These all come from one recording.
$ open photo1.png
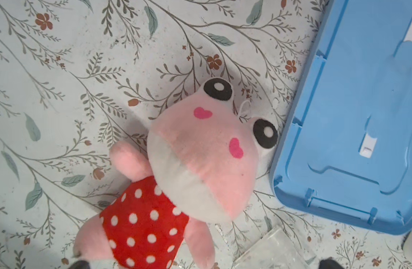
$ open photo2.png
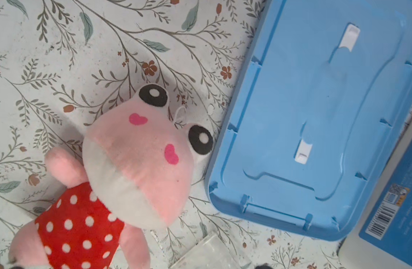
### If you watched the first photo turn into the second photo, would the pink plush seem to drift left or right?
left

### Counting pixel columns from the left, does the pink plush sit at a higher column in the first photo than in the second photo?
yes

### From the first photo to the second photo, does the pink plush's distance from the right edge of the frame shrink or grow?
grow

